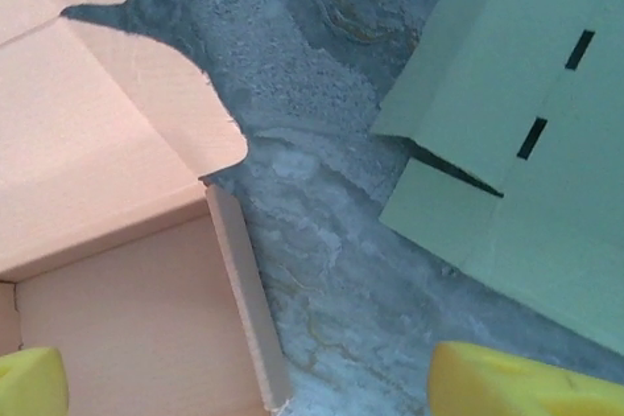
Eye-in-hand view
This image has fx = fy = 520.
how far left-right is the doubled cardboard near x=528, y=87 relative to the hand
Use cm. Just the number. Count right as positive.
12.4
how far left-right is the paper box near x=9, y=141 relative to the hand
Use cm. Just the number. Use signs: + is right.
-9.2
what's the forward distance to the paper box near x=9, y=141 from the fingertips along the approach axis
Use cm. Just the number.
12.0
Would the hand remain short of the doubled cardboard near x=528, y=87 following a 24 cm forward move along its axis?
Nope
